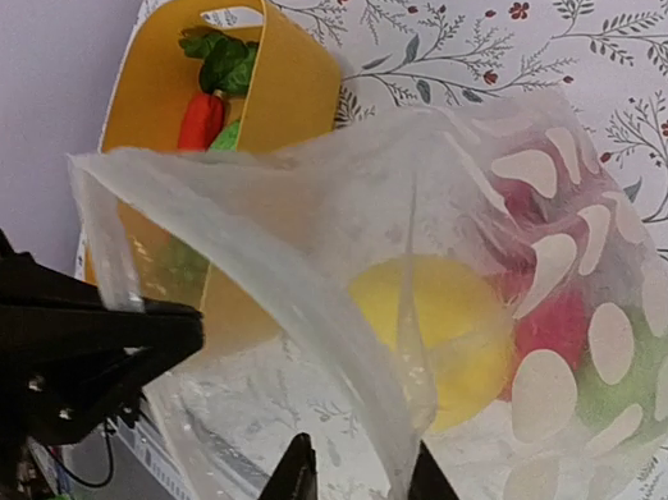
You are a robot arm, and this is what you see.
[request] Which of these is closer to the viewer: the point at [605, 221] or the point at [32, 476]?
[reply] The point at [605, 221].
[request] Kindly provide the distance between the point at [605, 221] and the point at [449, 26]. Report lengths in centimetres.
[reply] 19.3 centimeters.
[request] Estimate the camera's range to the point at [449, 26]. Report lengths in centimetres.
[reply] 30.7 centimeters.
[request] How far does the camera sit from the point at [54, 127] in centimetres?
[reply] 61.3 centimeters.
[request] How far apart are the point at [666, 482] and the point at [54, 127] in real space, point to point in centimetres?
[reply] 88.4 centimeters.
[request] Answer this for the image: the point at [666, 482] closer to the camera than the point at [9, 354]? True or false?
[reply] False.
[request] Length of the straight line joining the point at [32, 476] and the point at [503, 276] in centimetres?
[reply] 146.5 centimeters.
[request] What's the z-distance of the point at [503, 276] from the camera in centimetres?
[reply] 24.1 centimeters.
